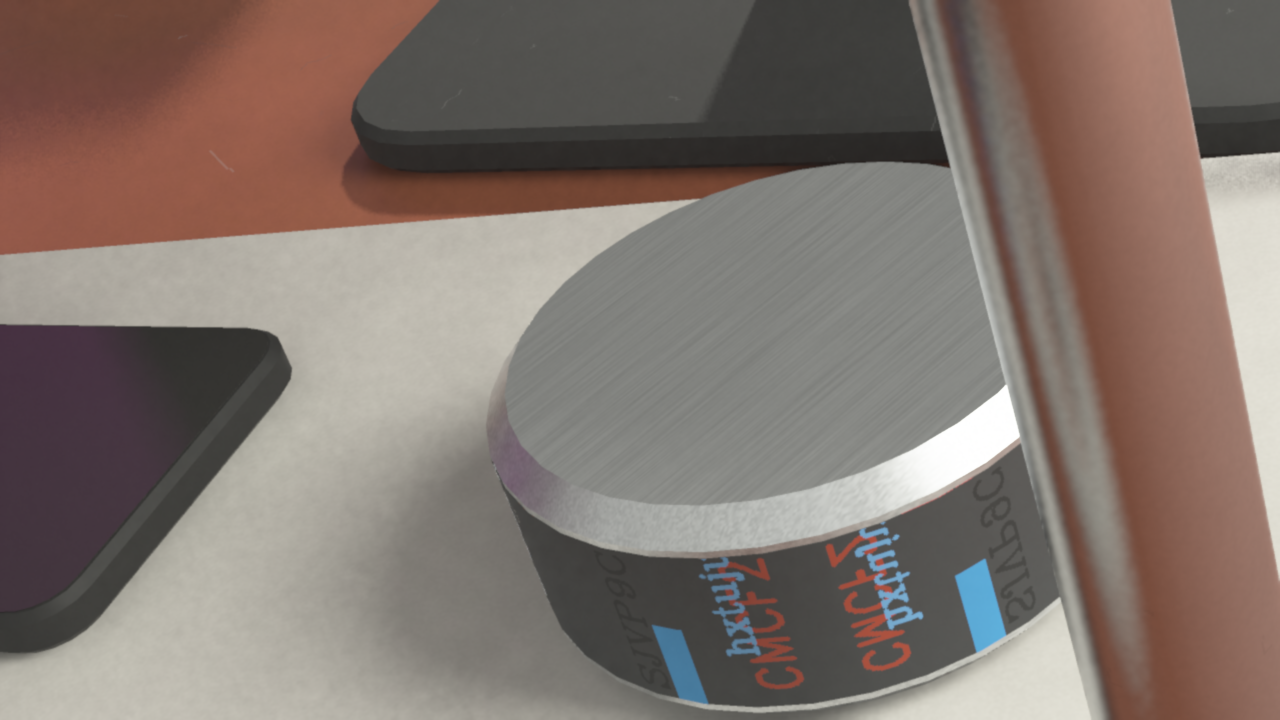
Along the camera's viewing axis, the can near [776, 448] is 11.7 inches out.
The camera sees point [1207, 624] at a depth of 8.5 inches.
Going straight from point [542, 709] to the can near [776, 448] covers 2.1 inches.
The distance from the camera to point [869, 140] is 17.0 inches.
